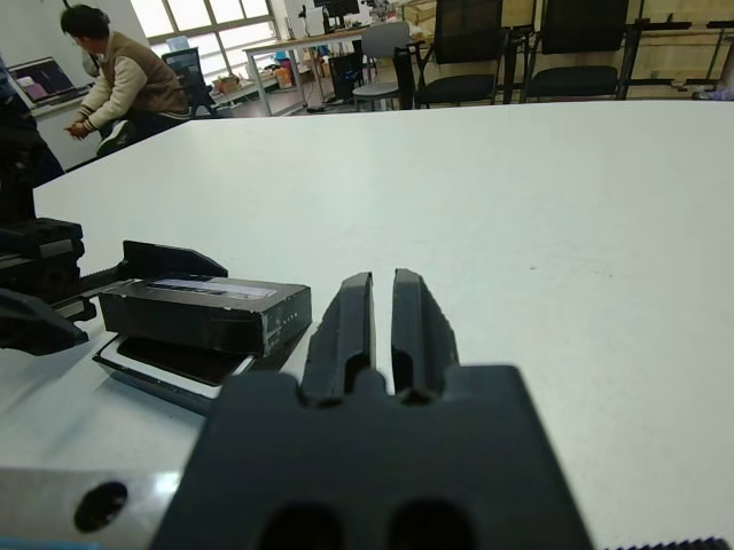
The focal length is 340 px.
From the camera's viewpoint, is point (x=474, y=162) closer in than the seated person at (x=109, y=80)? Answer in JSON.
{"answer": true}
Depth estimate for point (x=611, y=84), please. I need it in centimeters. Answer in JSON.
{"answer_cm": 168}
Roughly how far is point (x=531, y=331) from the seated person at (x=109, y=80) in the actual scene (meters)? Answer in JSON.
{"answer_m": 2.88}
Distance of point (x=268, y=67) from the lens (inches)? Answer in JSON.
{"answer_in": 162}
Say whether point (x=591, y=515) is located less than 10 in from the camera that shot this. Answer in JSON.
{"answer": true}
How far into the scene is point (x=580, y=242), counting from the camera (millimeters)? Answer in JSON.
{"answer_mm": 241}
